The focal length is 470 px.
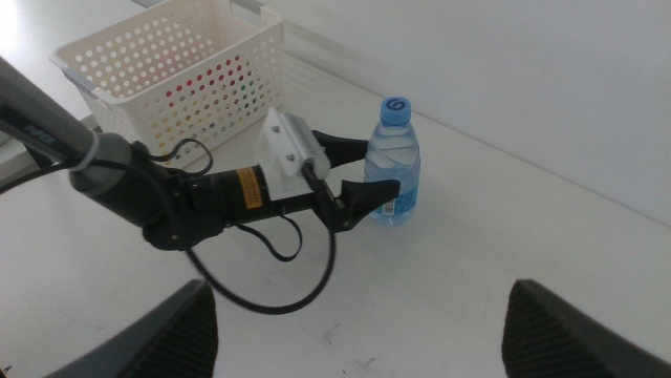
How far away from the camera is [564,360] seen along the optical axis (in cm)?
9.1

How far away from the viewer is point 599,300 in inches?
20.70

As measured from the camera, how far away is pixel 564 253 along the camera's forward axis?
57.1 cm

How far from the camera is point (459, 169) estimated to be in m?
0.667

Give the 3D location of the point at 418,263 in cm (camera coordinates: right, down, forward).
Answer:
(9.9, 8.9, 56.5)

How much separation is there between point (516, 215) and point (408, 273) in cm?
17.2

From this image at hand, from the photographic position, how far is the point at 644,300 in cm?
52.3

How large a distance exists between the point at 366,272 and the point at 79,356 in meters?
0.313

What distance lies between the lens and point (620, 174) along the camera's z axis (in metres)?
0.599

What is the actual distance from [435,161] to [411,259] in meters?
0.173

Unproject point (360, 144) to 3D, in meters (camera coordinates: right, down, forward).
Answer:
(0.029, -0.051, 0.550)

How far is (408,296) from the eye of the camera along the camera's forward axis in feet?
1.746

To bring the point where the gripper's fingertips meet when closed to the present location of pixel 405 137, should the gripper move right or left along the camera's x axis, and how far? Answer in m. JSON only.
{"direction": "right", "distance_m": 0.066}

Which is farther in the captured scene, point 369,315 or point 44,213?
point 44,213

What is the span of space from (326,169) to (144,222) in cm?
16.6

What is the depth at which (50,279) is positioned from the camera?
0.550 metres

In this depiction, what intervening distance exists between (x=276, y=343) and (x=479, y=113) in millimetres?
426

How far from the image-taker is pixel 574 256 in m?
0.568

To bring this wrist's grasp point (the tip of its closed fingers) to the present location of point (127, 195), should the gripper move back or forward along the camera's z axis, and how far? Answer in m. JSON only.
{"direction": "forward", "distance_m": 0.266}

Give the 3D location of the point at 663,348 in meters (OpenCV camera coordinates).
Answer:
(0.333, 0.162, 0.482)

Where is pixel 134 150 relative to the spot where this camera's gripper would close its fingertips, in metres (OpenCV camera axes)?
(-0.169, -0.062, 0.266)

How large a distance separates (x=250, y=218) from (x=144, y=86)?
1.253 ft

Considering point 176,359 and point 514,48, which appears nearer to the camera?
point 176,359

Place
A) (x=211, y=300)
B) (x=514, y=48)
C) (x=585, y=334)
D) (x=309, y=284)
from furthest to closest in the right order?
(x=514, y=48)
(x=309, y=284)
(x=211, y=300)
(x=585, y=334)

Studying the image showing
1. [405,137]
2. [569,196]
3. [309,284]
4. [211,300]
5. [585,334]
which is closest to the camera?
[585,334]

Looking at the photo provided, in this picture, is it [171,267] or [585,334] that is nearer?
[585,334]

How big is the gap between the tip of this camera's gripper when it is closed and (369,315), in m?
0.409
